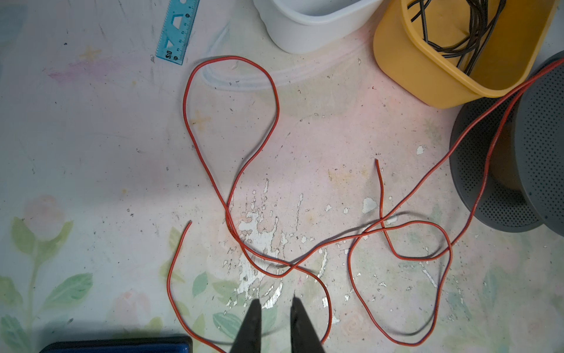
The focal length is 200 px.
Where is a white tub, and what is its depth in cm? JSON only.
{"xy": [304, 23], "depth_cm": 19.6}
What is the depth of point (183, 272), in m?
0.230
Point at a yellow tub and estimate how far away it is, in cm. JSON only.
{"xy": [427, 74], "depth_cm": 21.8}
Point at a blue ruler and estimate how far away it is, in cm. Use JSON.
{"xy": [181, 13], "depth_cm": 23.4}
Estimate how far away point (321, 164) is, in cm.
25.0
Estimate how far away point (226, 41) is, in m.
0.240
